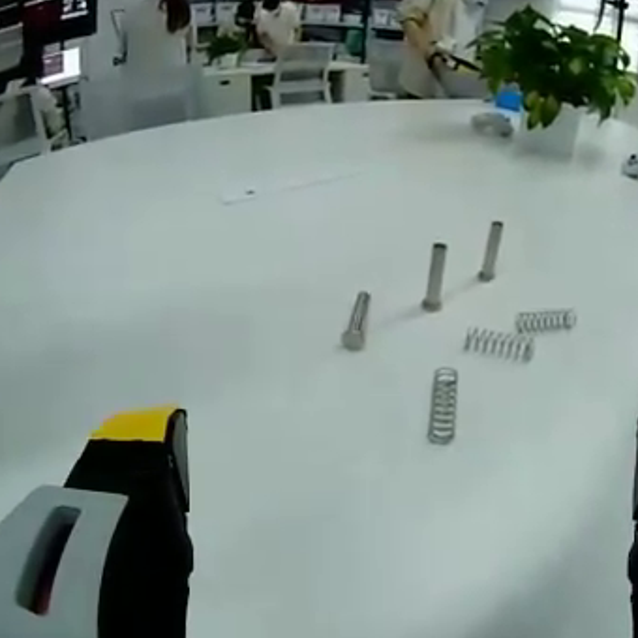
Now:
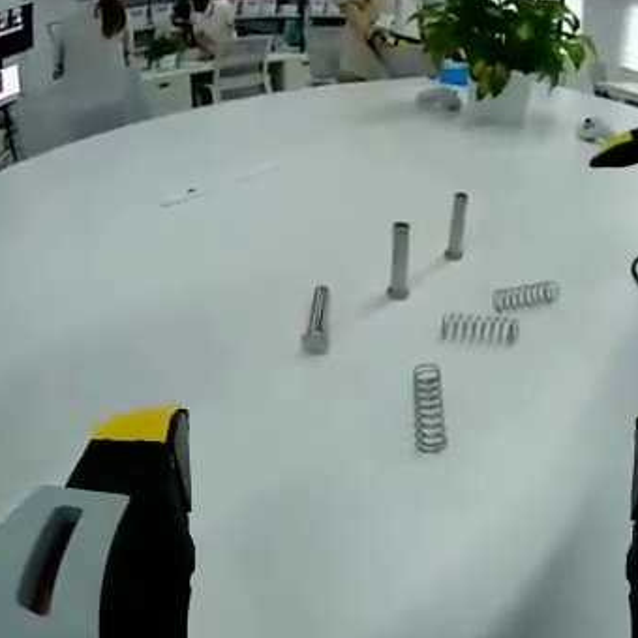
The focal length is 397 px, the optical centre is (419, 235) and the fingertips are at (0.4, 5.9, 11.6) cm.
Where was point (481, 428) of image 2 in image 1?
[492, 434]
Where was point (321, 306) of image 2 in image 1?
[362, 310]
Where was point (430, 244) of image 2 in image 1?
[465, 265]
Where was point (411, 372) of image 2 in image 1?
[433, 374]
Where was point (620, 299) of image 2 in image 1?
[634, 331]
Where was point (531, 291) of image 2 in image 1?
[552, 317]
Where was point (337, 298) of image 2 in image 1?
[376, 304]
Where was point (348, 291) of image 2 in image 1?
[386, 300]
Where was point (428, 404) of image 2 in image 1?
[443, 403]
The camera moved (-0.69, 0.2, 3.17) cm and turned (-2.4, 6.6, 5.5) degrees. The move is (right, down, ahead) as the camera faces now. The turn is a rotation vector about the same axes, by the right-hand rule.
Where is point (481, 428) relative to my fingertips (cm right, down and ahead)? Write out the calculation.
In image 1: (492, 434)
Lens distortion: large, but it mostly cancels out here
With the camera's turn undone = (492, 434) rotated by (2.4, -6.6, -5.5) degrees = (462, 405)
Shift in y = 405 - 428 = -23 px
Pixels from centre = 405 - 235 = 170 px
Depth = (focal length * move down - pixels from centre * move ahead) / shift = (397 * 0.2 - 170 * 3.17) / (-23) = (79.4 - 538.9) / (-23) = -459.5 / (-23) = 20.0 cm
Right of the camera: about 3.5 cm
Down from the camera: about 10.8 cm
From the fingertips = (right, down, depth) - fingertips = (3.5, 10.8, 20.0) - (0.4, 5.9, 11.6) = (3.1, 4.9, 8.4) cm
Between the fingers? no
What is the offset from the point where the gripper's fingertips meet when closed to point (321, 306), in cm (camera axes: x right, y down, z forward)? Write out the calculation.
In image 1: (362, 310)
Lens distortion: small
With the camera's turn undone = (362, 310) rotated by (2.4, -6.6, -5.5) degrees = (322, 302)
Shift in y = 302 - 306 = -4 px, too small to triangulate
Depth by eye: about 25.5 cm
Right of the camera: about -6.5 cm
Down from the camera: about 4.8 cm
From the fingertips = (right, down, depth) - fingertips = (-6.5, 4.8, 25.5) - (0.4, 5.9, 11.6) = (-6.9, -1.1, 13.9) cm
Between the fingers? no
